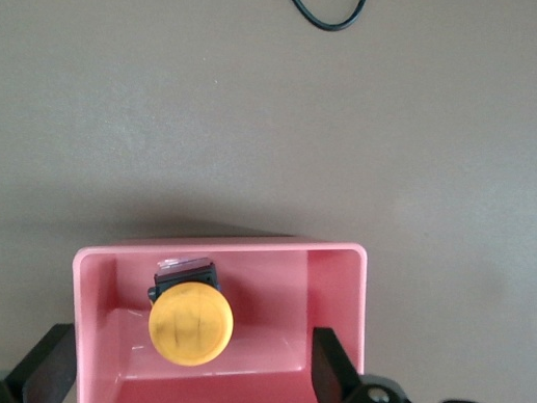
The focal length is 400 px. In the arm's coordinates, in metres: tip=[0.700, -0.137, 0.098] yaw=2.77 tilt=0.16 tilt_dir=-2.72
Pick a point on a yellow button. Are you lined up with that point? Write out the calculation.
Yellow button: at (190, 316)
Where the gripper would land: (195, 321)
Offset right in the picture ≈ -0.002 m
Offset up in the picture ≈ 0.002 m
Picture right, in the arm's axes = (cos(yaw), sin(yaw)) = (cos(2.77), sin(2.77)) = (-0.932, 0.363)
Picture up, in the arm's axes = (-sin(yaw), cos(yaw)) = (-0.363, -0.932)
Move = offset right × picture right + offset up × picture up = -0.002 × (-0.932, 0.363) + 0.002 × (-0.363, -0.932) = (0.001, -0.003) m
New position = tip + move = (0.700, -0.137) + (0.001, -0.003) = (0.701, -0.140) m
Distance to move = √(0.001² + (-0.003)²) = 0.003 m
Lined up (within 0.02 m)? 0.003 < 0.02, so yes
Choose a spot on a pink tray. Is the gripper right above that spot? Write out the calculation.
Pink tray: at (287, 287)
Where the gripper would land: (195, 321)
Offset right in the picture ≈ 0.065 m
Offset up in the picture ≈ -0.006 m, after correcting for the viewing angle (in raw pixels, the point is above the landing spot)
Picture right, in the arm's axes = (cos(yaw), sin(yaw)) = (cos(2.77), sin(2.77)) = (-0.932, 0.363)
Picture up, in the arm's axes = (-sin(yaw), cos(yaw)) = (-0.363, -0.932)
Move = offset right × picture right + offset up × picture up = 0.065 × (-0.932, 0.363) + (-0.006) × (-0.363, -0.932) = (-0.058, 0.029) m
New position = tip + move = (0.700, -0.137) + (-0.058, 0.029) = (0.642, -0.108) m
Distance to move = √((-0.058)² + 0.029²) = 0.065 m
Lined up (within 0.02 m)? 0.065 ≥ 0.02, so no
